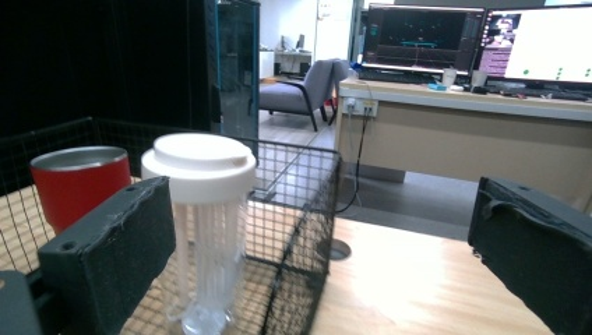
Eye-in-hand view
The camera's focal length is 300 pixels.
> Estimate the real-world distance between the white lid near 205,162 and the red cup near 81,175.
About 15.5cm.
> Could you tell me whether the white lid near 205,162 would fit into a gap 3cm wide?
No
> distance from camera to the red cup near 81,175?
It's roughly 28.4cm from the lens.
